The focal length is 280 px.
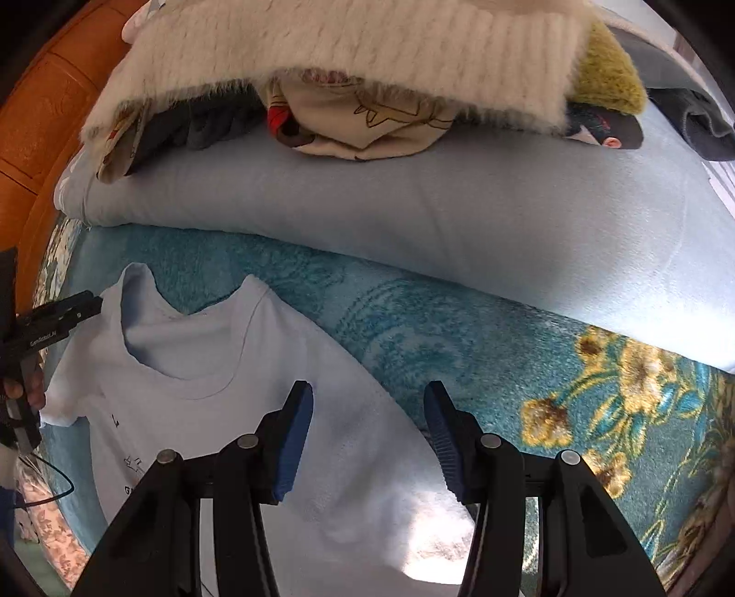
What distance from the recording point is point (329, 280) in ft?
0.491

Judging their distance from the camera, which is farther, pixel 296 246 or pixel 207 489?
pixel 296 246

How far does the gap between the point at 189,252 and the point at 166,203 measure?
0.146ft

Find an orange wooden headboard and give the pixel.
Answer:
[41, 115]

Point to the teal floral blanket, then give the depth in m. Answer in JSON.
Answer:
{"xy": [505, 345], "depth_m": 0.122}

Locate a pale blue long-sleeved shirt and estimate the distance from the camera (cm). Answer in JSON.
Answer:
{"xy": [206, 413], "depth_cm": 14.4}

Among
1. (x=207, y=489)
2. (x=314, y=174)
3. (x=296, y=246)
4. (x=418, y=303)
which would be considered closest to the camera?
(x=207, y=489)

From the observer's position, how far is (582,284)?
93 mm

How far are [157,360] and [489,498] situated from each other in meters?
0.214

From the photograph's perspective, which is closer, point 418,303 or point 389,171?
point 389,171

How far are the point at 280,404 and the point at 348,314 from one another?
59 mm

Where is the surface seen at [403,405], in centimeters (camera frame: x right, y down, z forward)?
(1.7, 4.2, 12.7)

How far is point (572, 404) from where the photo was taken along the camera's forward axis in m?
0.106

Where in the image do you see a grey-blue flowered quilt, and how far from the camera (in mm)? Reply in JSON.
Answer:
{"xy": [390, 329], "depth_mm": 136}

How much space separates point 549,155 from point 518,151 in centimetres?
1.5

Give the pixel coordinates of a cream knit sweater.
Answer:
(367, 36)

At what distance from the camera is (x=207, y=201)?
0.468 ft

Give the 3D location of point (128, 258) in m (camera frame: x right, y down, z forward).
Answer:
(-0.252, -0.060, 0.215)

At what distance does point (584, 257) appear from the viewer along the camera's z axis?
8.8 centimetres

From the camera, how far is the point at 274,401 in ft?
0.449

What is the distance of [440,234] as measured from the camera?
0.347 ft

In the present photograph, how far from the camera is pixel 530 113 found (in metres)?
0.063
